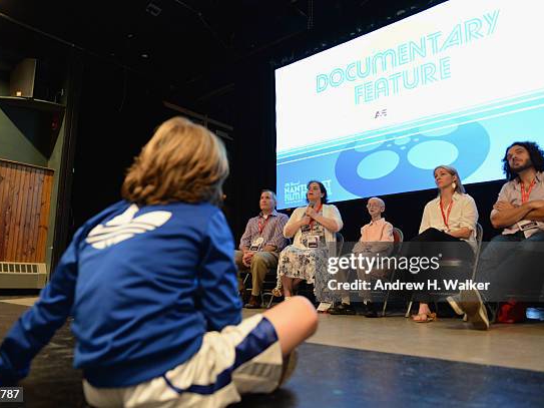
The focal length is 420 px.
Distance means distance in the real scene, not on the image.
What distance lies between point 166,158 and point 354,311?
2.88m

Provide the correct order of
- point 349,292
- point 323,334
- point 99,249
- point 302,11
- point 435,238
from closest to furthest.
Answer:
point 99,249, point 323,334, point 435,238, point 349,292, point 302,11

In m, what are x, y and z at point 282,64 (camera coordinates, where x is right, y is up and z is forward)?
(0.11, 1.62, 4.88)

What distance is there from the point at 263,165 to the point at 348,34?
1.86 metres

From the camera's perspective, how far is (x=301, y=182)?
4409mm

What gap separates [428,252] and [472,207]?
0.43 meters

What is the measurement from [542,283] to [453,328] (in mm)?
632

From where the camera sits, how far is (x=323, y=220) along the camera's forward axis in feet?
11.6

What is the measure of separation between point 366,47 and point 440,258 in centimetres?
224

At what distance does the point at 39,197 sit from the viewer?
17.0ft

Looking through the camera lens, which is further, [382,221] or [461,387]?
[382,221]

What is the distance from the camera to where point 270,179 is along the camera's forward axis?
529 centimetres

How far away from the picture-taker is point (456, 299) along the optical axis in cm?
243

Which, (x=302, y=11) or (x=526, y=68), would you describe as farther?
(x=302, y=11)

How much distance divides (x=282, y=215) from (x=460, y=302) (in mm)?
2055

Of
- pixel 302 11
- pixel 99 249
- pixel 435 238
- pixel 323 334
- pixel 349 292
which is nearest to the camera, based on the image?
pixel 99 249

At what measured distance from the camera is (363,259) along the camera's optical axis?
11.0ft

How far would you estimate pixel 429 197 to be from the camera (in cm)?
368

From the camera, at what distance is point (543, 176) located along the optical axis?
271 centimetres

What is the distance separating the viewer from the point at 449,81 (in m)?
3.41

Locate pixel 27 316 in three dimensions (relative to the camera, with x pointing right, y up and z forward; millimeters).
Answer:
(-488, -224, 824)

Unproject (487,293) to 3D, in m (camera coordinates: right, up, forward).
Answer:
(1.36, -0.56, 2.69)

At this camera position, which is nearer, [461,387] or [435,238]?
[461,387]
